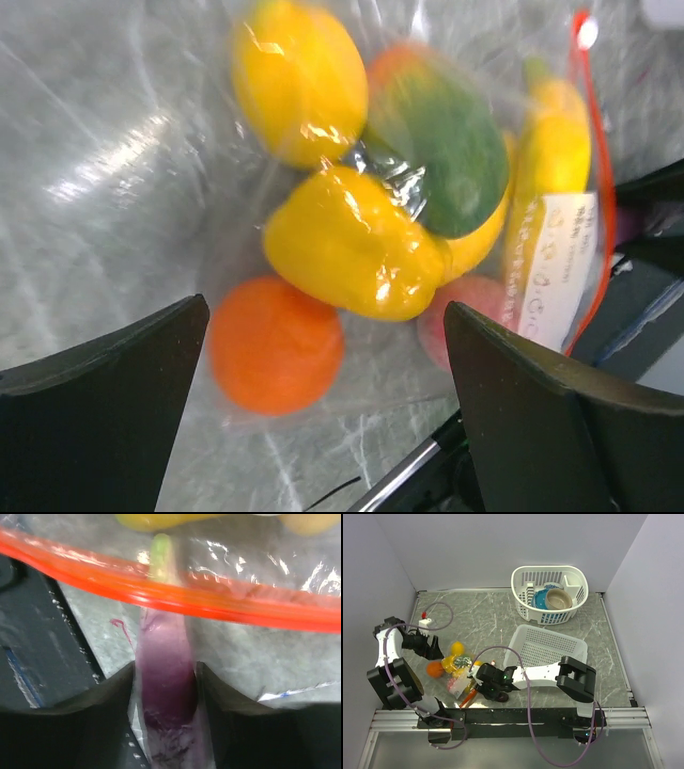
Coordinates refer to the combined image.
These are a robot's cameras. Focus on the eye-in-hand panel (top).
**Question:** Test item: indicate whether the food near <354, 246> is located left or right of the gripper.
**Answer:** right

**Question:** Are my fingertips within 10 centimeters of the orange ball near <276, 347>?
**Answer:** yes

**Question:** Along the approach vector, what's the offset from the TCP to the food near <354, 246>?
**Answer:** 0.050 meters

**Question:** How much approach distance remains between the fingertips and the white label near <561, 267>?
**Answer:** 0.070 meters

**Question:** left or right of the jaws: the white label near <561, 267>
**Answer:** right

